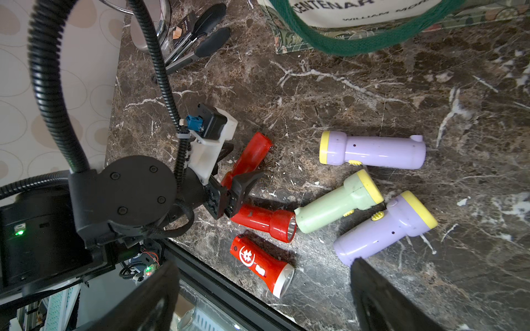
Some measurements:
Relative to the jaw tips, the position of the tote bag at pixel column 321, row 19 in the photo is higher.
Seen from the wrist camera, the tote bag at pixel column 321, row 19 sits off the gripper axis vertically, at 125mm up.
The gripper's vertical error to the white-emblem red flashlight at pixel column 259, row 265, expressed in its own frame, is 189mm down.
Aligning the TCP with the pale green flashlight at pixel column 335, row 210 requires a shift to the right.
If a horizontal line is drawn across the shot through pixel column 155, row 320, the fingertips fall above it.
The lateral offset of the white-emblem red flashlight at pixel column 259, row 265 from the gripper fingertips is 9mm left.
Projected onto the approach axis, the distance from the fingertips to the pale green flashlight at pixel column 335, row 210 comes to 141mm.
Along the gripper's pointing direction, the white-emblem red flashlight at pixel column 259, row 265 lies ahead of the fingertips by 143mm.
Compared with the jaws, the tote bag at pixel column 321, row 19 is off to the right.
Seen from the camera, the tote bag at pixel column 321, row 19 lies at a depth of 184mm.
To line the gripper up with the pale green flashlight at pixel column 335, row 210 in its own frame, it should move 98mm right and 81mm down.
